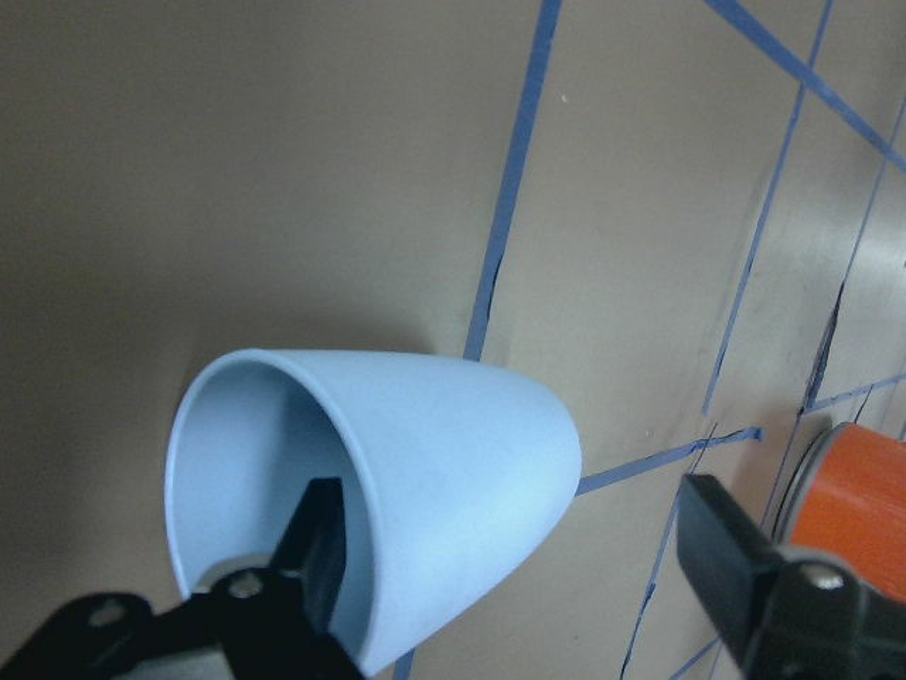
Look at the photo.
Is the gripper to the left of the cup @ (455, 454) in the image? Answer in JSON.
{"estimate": false}
